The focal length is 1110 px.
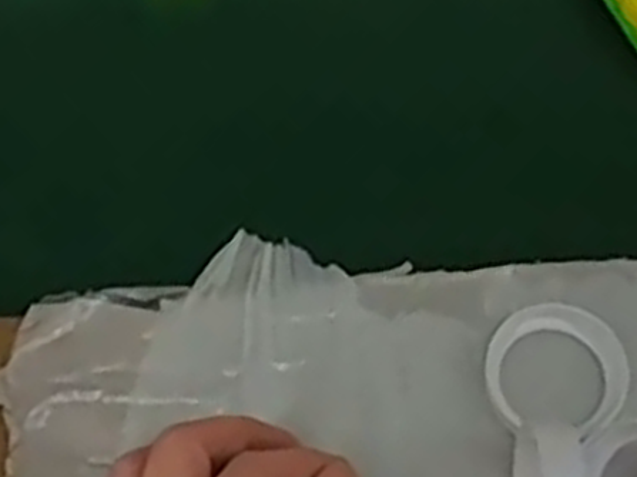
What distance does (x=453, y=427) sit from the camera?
1.408 ft

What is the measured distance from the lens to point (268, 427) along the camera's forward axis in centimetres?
41.0

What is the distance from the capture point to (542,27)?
1.788 ft

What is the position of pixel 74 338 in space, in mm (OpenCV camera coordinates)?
(-96, 39, 447)

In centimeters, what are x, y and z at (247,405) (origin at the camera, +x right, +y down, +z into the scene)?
(-2.7, 6.4, 43.4)

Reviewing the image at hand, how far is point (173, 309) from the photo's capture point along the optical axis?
45.2cm

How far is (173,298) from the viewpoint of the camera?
45.4 centimetres

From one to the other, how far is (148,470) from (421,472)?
103mm

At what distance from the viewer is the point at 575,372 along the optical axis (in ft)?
1.422

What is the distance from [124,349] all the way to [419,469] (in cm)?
12.4

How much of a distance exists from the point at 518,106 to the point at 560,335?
180mm

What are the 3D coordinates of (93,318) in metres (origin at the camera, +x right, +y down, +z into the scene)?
(-0.090, 0.032, 0.451)

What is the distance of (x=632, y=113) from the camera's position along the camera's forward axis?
536 millimetres

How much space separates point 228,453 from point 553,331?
0.446 ft

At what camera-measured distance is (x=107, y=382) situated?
0.440 meters

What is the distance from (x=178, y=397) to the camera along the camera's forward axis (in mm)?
436

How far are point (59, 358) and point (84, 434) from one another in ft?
0.109

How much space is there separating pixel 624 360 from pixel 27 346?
0.763ft
